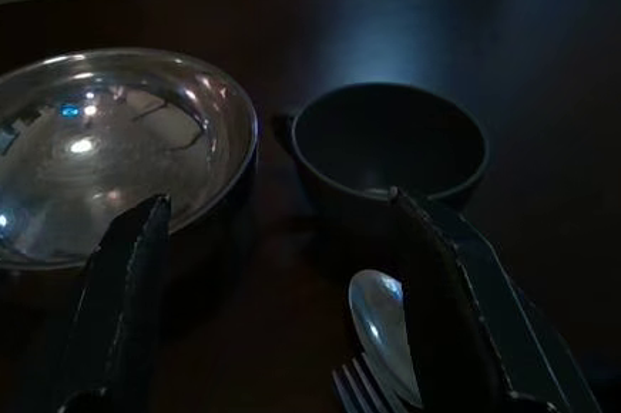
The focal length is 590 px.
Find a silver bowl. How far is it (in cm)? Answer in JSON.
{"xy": [20, 178], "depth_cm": 31.5}
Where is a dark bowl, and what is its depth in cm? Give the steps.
Location: (425, 140)
Opposite edges: (302, 182), (476, 121)
Span in pixels = sqrt((476 - 302)**2 + (182 - 121)**2) = 184 px
True span ~ 10.0 cm
Depth = focal length * true span / span in pixels = 590 * 10.0 / 184 = 32.1 cm
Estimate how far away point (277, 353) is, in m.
0.279
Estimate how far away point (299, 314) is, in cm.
29.4
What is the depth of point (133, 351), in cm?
7.5
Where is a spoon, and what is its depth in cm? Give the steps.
Location: (375, 292)
Opposite edges: (370, 270), (391, 386)
Span in pixels = sqrt((391 - 370)**2 + (386 - 270)**2) = 118 px
True span ~ 5.5 cm
Depth = focal length * true span / span in pixels = 590 * 5.5 / 118 = 27.5 cm
